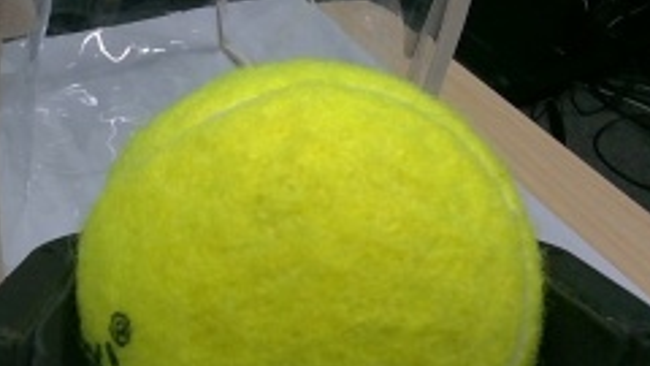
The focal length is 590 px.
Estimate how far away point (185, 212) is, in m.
0.07
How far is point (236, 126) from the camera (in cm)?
6.8
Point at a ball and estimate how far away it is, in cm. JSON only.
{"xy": [310, 288], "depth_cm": 6.3}
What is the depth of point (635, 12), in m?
1.62
